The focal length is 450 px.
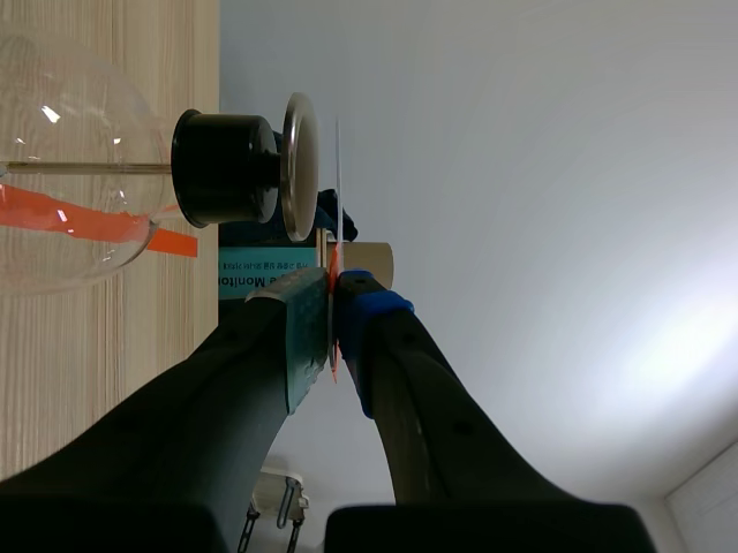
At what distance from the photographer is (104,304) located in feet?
0.968

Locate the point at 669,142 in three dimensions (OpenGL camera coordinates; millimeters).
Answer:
(651, 293, -988)

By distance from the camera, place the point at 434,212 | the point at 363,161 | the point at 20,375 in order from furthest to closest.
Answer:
the point at 434,212 > the point at 363,161 > the point at 20,375

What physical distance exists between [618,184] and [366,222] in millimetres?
614

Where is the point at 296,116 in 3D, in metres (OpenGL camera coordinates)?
(-0.024, 0.047, -0.135)

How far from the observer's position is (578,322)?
55.19 inches

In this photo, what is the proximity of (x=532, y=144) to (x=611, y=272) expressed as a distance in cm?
49.2

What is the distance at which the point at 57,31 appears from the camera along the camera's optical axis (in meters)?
0.251

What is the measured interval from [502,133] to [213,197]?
94.3 cm

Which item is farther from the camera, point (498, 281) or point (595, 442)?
point (595, 442)

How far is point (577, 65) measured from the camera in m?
0.885

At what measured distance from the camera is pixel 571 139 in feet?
3.249

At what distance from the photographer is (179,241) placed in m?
0.410

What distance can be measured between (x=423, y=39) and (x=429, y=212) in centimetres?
40.2

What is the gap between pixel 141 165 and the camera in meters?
0.143

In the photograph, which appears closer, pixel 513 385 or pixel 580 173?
pixel 580 173

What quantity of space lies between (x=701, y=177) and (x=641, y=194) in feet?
0.433

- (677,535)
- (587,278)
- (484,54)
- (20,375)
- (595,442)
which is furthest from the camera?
(677,535)

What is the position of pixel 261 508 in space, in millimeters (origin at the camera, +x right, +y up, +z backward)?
(-583, -1192, -2270)

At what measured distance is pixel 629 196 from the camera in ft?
3.560

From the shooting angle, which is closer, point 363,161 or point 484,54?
point 484,54

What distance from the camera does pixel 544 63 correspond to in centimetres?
88.4

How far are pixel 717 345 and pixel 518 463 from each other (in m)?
1.798
